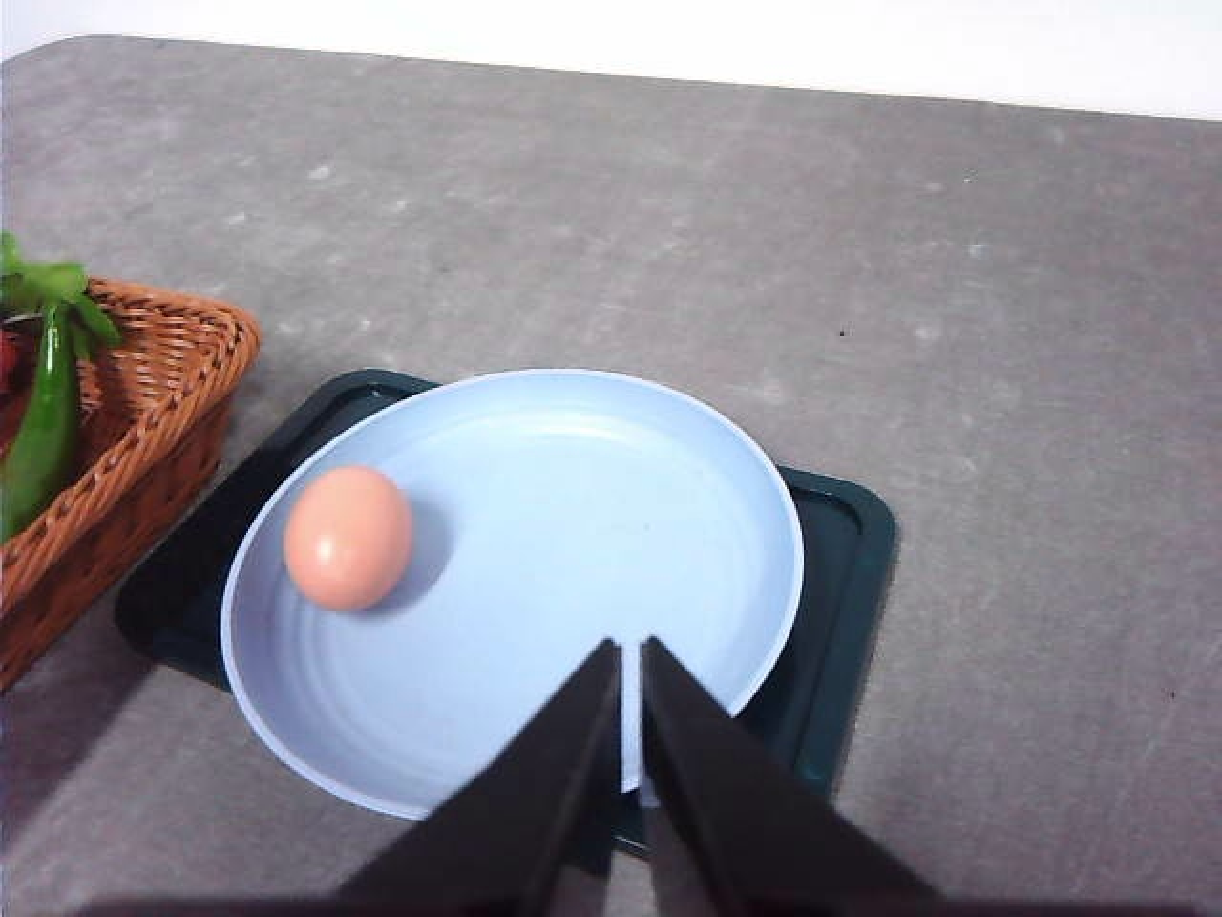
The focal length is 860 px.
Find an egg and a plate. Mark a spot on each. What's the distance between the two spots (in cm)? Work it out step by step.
Egg: pixel (350, 520), depth: about 29.3 cm
Plate: pixel (592, 505), depth: about 34.5 cm
Difference across the image: about 8.0 cm
Depth difference = 34.5 - 29.3 = 5.2 cm
Distance = sqrt(difference across the image^2 + depth difference^2) = sqrt(8.0^2 + 5.2^2) = 9.5 cm
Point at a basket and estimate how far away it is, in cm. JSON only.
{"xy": [52, 568], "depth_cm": 29.5}
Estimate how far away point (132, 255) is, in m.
0.525
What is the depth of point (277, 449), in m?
0.381
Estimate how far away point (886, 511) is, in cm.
33.4
